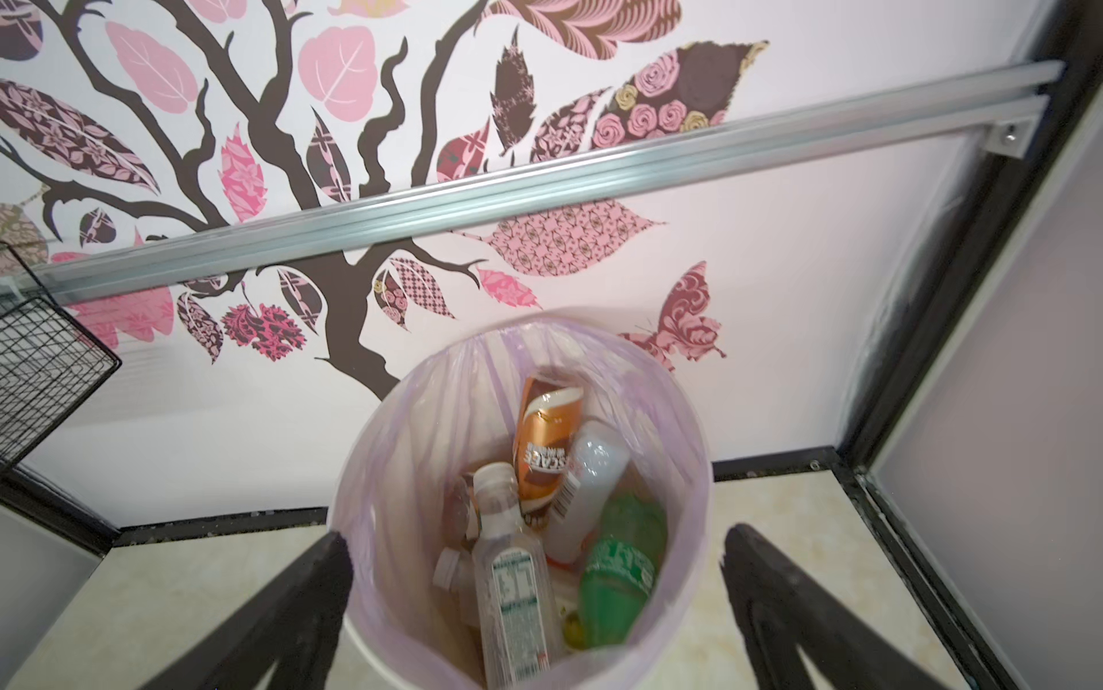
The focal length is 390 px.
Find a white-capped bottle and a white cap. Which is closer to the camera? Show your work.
White-capped bottle: pixel (519, 616), depth ≈ 28.5 cm
White cap: pixel (492, 475), depth ≈ 35.5 cm
Compare the depths: 28.5 < 35.5
Closer to the camera: white-capped bottle
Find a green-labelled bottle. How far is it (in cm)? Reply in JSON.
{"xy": [626, 554], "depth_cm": 31.8}
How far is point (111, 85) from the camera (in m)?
0.29
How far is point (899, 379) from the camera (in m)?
0.45
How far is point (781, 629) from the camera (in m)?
0.08
